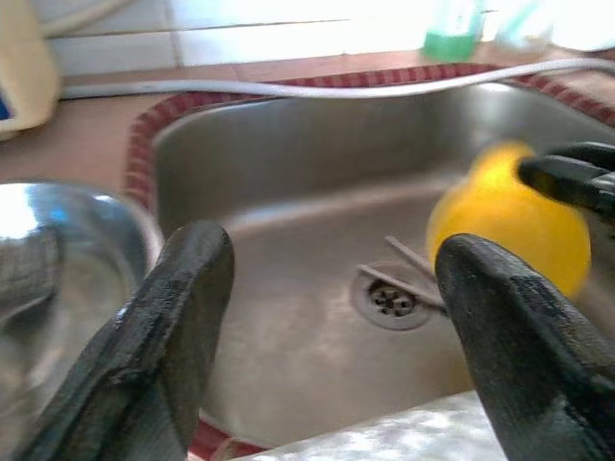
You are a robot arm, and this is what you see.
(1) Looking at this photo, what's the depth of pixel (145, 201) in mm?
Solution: 247
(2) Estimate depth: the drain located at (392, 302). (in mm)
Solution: 394
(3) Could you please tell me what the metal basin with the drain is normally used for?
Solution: Washing dishes and hands
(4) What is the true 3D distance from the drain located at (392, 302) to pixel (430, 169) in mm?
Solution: 195
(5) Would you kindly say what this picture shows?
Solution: The picture shows a gripper's view over a metal sink with a yellow object in it and a shiny metal bowl beside it.
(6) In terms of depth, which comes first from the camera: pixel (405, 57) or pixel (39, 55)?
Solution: pixel (39, 55)
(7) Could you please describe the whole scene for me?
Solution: A metal sink is set into a counter with a dark red patterned border, and a rounded yellow object and some thin sticks or handles are inside it near the drain. A shiny metal bowl is on the left, a pale hose or cable runs along the back, and a bottle of green liquid stands near white tiles. Dark gripper fingers reach into the view from the bottom and the right.
